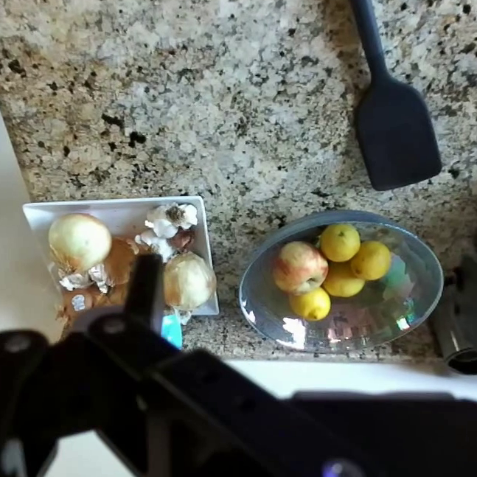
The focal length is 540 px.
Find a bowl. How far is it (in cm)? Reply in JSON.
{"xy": [373, 316], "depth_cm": 83.9}
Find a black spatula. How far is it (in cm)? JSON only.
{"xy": [396, 137], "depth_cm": 71.8}
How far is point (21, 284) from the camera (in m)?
1.084
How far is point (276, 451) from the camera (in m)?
0.073
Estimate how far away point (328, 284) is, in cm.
86.2
